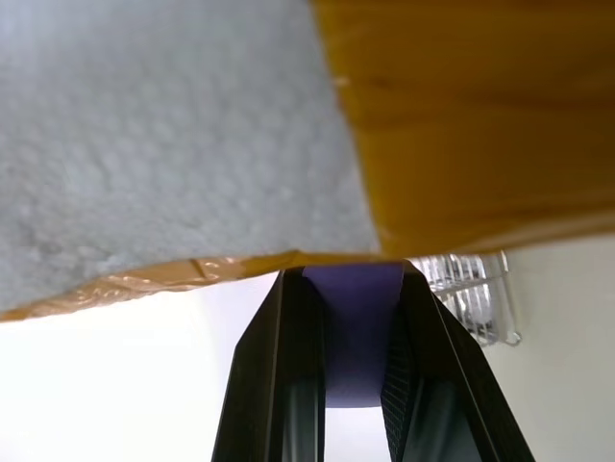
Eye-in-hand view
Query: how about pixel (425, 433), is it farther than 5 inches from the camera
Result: No
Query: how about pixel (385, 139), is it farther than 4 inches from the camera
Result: No
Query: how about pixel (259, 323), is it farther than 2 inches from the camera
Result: Yes
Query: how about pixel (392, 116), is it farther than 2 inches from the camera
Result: Yes
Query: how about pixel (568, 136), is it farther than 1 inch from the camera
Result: Yes
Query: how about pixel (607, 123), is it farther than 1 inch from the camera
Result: Yes
